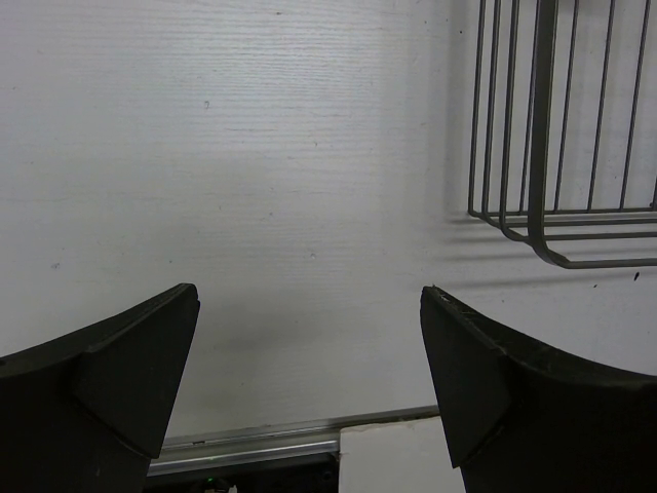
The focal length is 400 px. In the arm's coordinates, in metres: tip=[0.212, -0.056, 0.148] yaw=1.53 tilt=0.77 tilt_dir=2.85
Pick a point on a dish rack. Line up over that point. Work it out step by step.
Dish rack: at (565, 123)
Spot straight below the gripper: (268, 245)
Error right in the image: about 0.231 m
Error up in the image: about 0.092 m
Image right, in the arm's axes = (cos(yaw), sin(yaw)) = (cos(1.53), sin(1.53)) = (0.041, 0.999)
Image up, in the arm's axes = (-sin(yaw), cos(yaw)) = (-0.999, 0.041)
Move = error right * image right + error up * image up = 0.231 * (0.041, 0.999) + 0.092 * (-0.999, 0.041) = (-0.082, 0.235) m
New position = tip + move = (0.212, -0.056) + (-0.082, 0.235) = (0.130, 0.179) m
Length of the move = sqrt((-0.082)^2 + 0.235^2) = 0.249 m
Lined up to begin with (within 0.02 m)? 0.249 >= 0.02, so no
